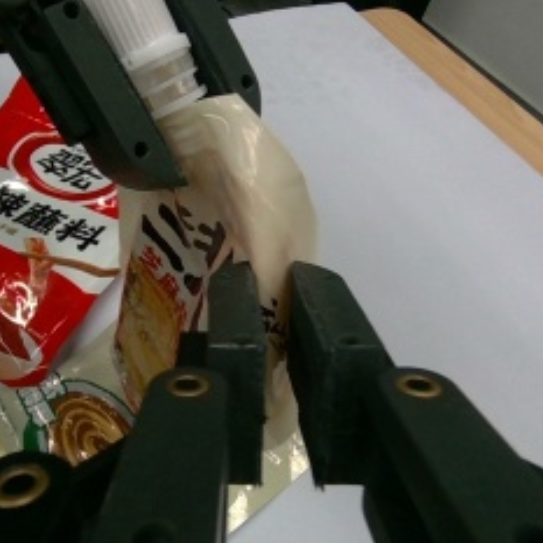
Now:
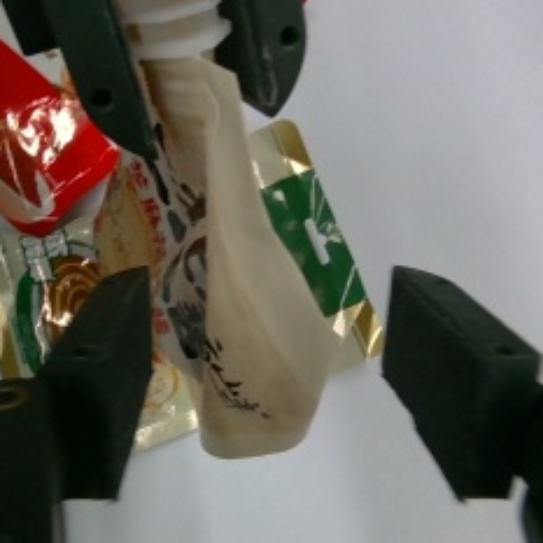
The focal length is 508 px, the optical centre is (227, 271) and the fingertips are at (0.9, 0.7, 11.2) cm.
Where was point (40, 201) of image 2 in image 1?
[29, 355]
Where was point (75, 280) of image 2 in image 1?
[77, 415]
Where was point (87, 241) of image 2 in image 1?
[80, 375]
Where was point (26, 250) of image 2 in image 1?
[25, 400]
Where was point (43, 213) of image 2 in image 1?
[33, 364]
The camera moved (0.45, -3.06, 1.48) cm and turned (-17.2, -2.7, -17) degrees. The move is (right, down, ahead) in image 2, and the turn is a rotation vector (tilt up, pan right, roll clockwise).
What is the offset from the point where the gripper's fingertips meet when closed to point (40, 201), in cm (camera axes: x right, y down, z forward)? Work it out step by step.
Match in image 1: (29, 355)
Lens distortion: small
Corrected for the turn = (29, 355) rotated by (17.2, 2.7, 17) degrees = (60, 145)
Shift in y = 145 - 201 = -56 px
Pixels from centre = 145 - 271 = -126 px
Depth = (focal length * move down - pixels from centre * move ahead) / shift = (508 * (-3.06) - (-126) * 1.48) / (-56) = (-1554.48 - (-186.48)) / (-56) = -1368 / (-56) = 24.4 cm
Right of the camera = (x - centre x) * depth / focal length = (40 - 227) * 24.4 / 508 = -9.0 cm
Down from the camera = (y - centre y) * depth / focal length = (201 - 271) * 24.4 / 508 = -3.4 cm
From the fingertips = (right, down, depth) - fingertips = (-9.0, -3.4, 24.4) - (0.9, 0.7, 11.2) = (-9.9, -4.1, 13.2) cm
Between the fingers? no
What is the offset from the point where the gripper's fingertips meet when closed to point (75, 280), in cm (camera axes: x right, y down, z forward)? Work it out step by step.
Match in image 1: (77, 415)
Lens distortion: small
Corrected for the turn = (77, 415) rotated by (17.2, 2.7, 17) degrees = (94, 216)
Shift in y = 216 - 280 = -64 px
Pixels from centre = 216 - 271 = -55 px
Depth = (focal length * move down - pixels from centre * move ahead) / shift = (508 * (-3.06) - (-55) * 1.48) / (-64) = (-1554.48 - (-81.4)) / (-64) = -1473.08 / (-64) = 23.0 cm
Right of the camera = (x - centre x) * depth / focal length = (75 - 227) * 23.0 / 508 = -6.9 cm
Down from the camera = (y - centre y) * depth / focal length = (280 - 271) * 23.0 / 508 = 0.4 cm
From the fingertips = (right, down, depth) - fingertips = (-6.9, 0.4, 23.0) - (0.9, 0.7, 11.2) = (-7.8, -0.3, 11.8) cm
Between the fingers? no
